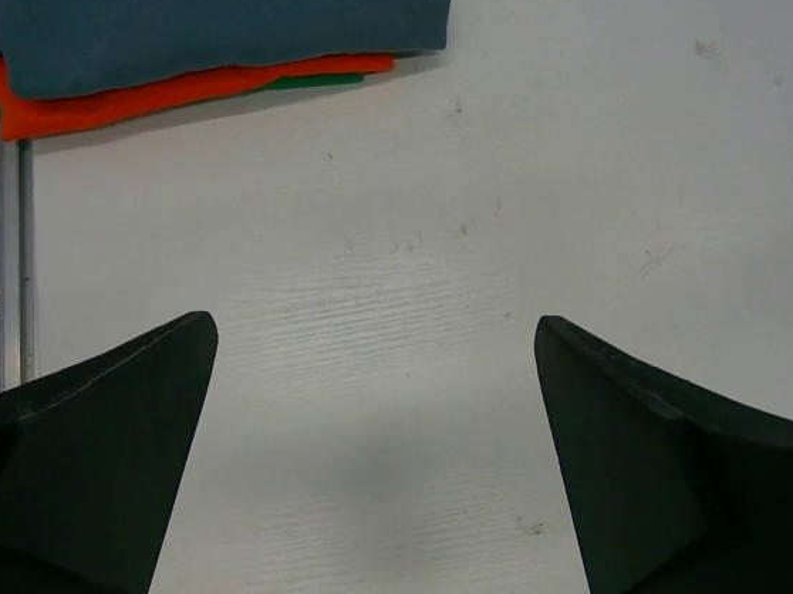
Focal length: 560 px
[request] left or right of the jaws: the orange t-shirt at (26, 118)
Reply in plain English.
[reply] To grasp the orange t-shirt, the jaws have to slide left.
